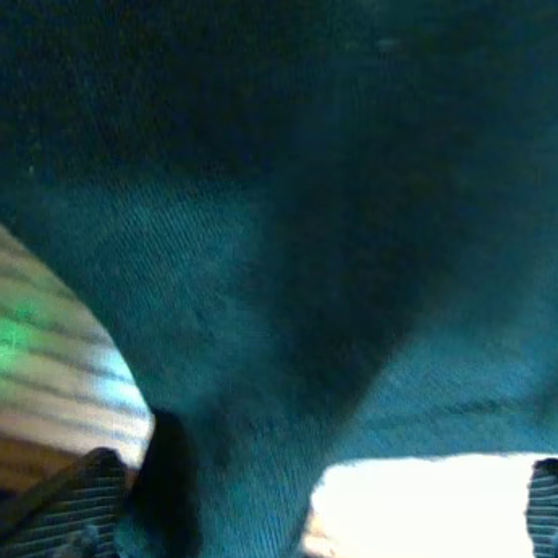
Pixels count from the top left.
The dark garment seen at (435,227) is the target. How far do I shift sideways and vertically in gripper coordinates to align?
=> right 18 millimeters / up 46 millimeters
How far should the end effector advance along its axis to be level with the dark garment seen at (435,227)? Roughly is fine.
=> about 7 millimeters
